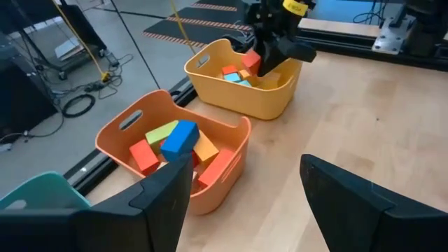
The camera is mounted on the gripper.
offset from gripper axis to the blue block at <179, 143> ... 3.0 inches to the left, 2.9 inches down.
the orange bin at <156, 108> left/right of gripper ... Left.
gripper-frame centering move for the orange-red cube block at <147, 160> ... 5.1 inches to the left, 4.3 inches down.
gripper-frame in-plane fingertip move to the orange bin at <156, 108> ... 5.3 inches to the left, 1.9 inches down.
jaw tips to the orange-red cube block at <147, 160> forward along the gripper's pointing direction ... 8.2 inches.
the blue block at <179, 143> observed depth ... 12.5 inches.
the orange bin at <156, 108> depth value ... 15.8 inches.
